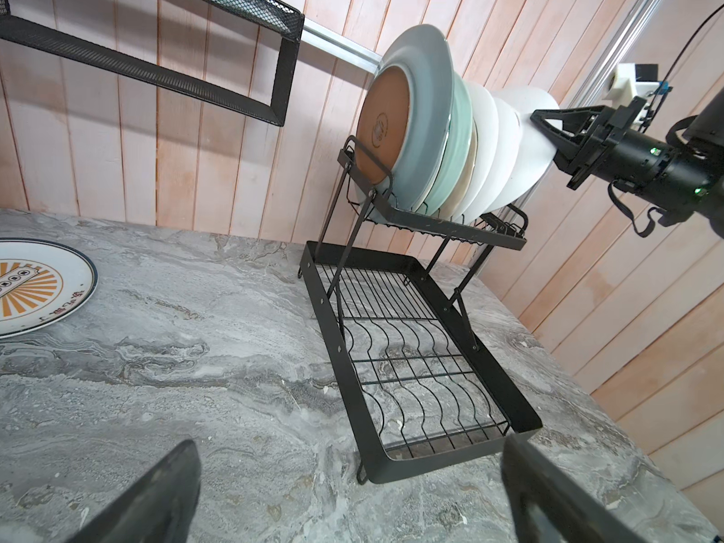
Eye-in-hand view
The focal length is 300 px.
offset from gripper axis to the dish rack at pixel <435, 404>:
14.4 cm right and 30.0 cm down
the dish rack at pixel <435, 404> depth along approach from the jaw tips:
29.3 cm
